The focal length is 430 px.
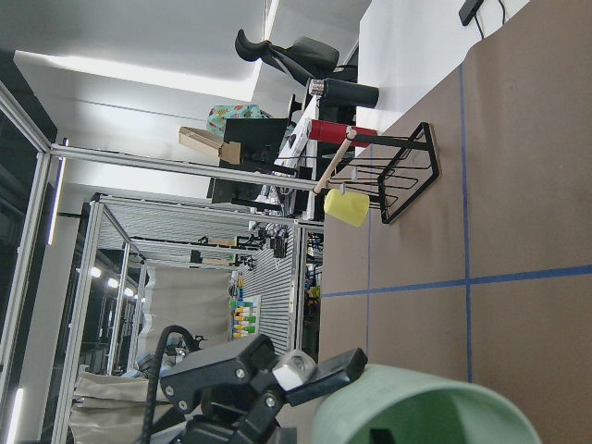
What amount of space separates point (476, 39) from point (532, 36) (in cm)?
33.9

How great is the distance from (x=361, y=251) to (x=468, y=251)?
1.520 ft

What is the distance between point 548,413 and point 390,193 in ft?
1.886

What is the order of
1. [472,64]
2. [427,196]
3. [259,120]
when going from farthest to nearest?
[259,120], [427,196], [472,64]

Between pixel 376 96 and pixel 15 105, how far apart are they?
3.440 ft

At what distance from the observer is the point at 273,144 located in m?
2.343

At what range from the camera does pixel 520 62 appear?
63.1 centimetres

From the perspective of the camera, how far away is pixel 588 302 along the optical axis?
1.581 ft

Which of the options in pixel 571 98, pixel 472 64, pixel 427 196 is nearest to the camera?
pixel 571 98

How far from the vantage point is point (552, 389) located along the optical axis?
518 mm

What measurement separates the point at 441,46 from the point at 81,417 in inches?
71.57

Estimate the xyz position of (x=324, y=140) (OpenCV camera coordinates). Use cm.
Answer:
(9.0, -26.0, 138.3)

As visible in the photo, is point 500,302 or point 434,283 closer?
point 500,302

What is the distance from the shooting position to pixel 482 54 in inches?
28.38

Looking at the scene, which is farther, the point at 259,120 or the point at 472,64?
the point at 259,120

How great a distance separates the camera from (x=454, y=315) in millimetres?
723

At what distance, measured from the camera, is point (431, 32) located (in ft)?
3.675

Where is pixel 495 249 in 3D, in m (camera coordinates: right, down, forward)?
(0.300, 0.044, 0.643)

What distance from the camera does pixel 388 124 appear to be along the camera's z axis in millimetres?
1316

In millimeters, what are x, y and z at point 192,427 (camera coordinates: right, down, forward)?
(-89, 178, 366)

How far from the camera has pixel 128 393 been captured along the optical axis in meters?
1.739

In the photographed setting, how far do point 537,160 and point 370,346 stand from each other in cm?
62.4
